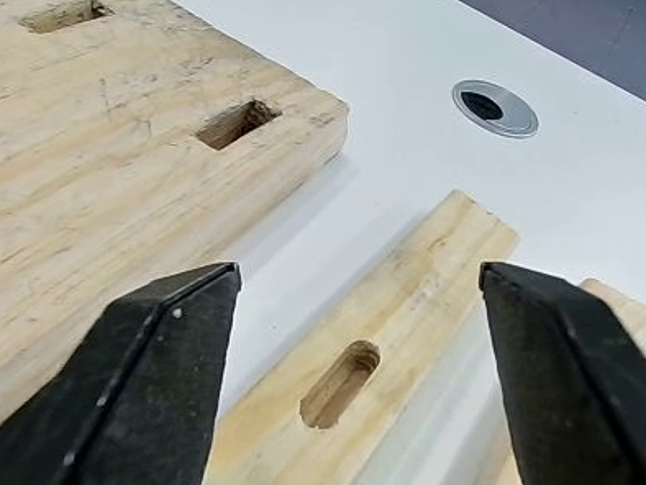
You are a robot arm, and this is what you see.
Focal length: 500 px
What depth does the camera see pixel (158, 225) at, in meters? Roughly 0.157 m.
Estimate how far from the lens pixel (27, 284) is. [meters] Roughly 0.135 m.
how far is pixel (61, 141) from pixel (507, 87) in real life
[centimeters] Best guess: 27.6 cm.
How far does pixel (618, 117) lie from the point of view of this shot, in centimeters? Looks like 34.3 cm.
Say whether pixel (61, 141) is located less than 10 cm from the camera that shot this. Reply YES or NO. NO.
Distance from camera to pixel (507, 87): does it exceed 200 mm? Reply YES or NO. YES.
